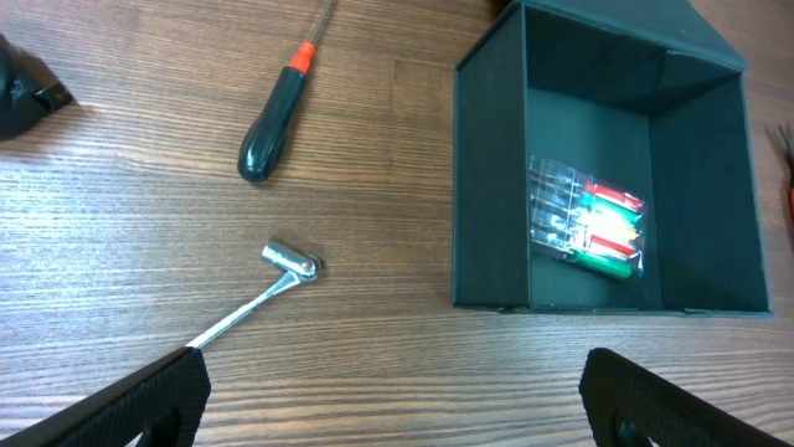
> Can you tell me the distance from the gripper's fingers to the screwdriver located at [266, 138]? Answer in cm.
17.9
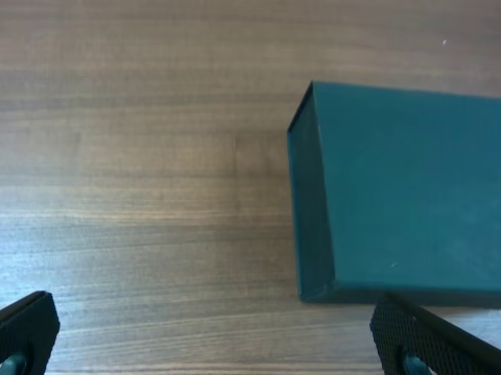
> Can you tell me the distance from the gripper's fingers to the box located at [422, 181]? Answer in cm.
24.1
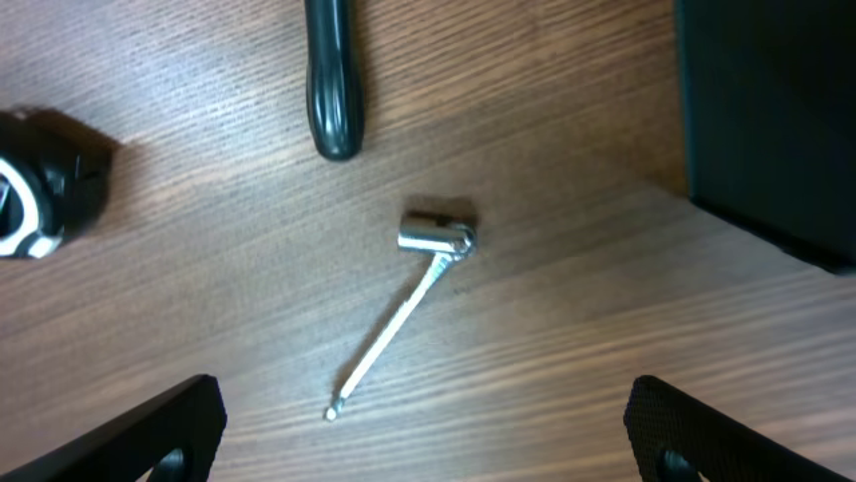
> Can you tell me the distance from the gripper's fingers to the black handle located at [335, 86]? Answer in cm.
11.9
